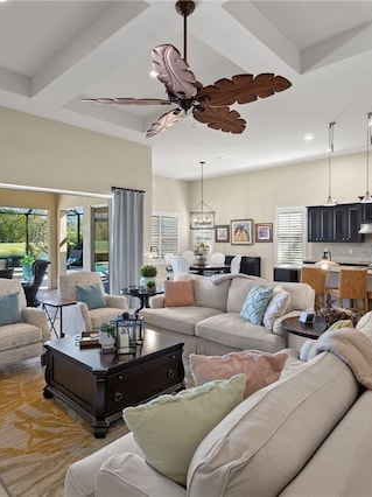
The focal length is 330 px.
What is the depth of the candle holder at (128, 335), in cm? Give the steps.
Edge pixels: (127, 312), (127, 354)
Physical size ~ 36.5 cm
Size in the image = 354 - 312 = 42 px
Depth = focal length * physical size / size in the image = 330 * 36.5 / 42 = 286.8 cm
